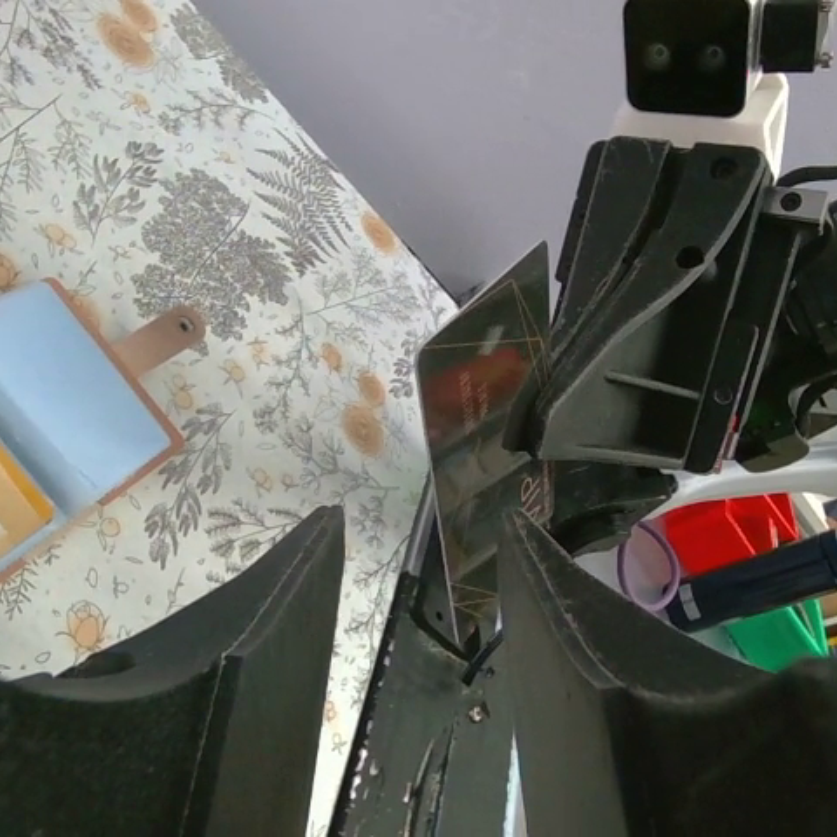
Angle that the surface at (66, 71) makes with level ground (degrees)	0
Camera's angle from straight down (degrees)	58
